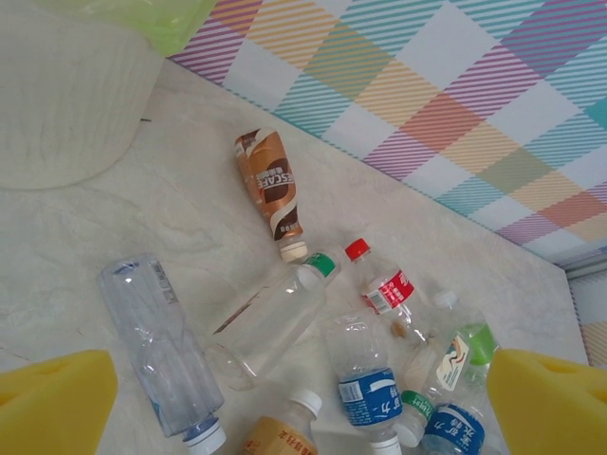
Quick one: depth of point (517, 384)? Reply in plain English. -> Maybe 82 millimeters.
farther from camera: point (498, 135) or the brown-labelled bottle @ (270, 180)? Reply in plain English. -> Point (498, 135), it's more distant.
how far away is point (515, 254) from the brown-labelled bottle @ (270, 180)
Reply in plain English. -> 588 millimeters
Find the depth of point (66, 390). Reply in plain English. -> Looks like 75 millimeters.
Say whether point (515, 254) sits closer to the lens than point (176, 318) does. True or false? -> false
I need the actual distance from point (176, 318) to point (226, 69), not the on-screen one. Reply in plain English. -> Looks like 363 millimeters.
